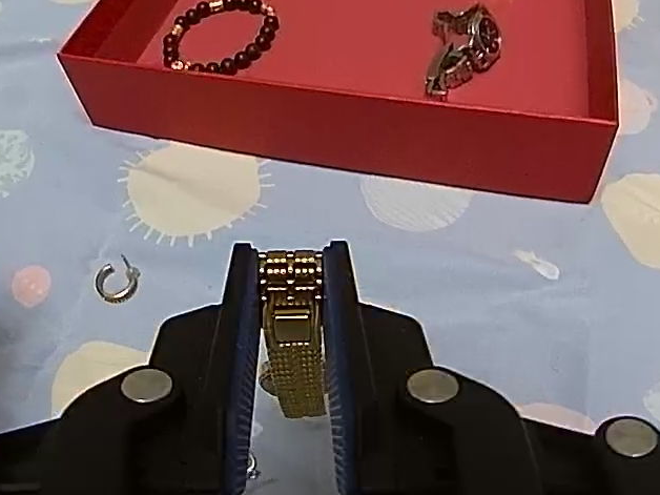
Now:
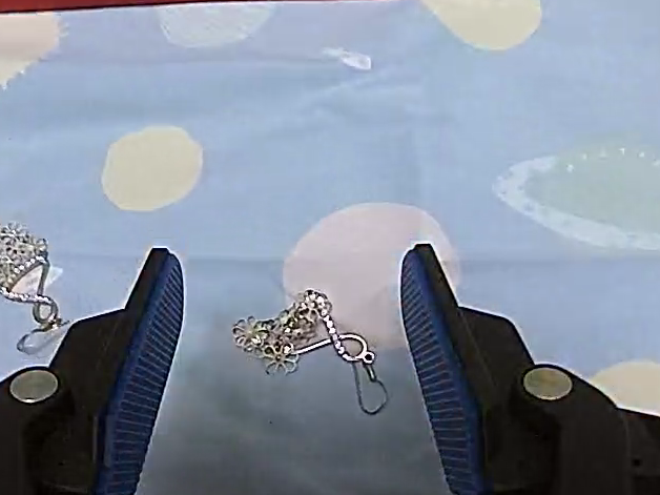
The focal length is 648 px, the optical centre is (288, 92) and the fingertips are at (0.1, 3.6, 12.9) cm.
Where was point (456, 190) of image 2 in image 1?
[614, 399]
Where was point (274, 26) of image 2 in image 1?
[472, 219]
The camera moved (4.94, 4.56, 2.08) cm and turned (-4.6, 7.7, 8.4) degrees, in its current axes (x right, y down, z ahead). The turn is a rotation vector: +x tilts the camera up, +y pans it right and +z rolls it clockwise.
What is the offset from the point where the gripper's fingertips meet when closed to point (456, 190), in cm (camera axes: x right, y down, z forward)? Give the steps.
Same point in image 1: (614, 399)
Lens distortion: too large to triangulate
Depth by eye ≈ 18.4 cm
Right of the camera ≈ 4.9 cm
Down from the camera ≈ 2.9 cm
Offset = (right, down, depth) − fingertips = (4.9, 2.9, 18.4) − (0.1, 3.6, 12.9) = (4.8, -0.7, 5.5) cm
Would closing now pinch that exact spot? no
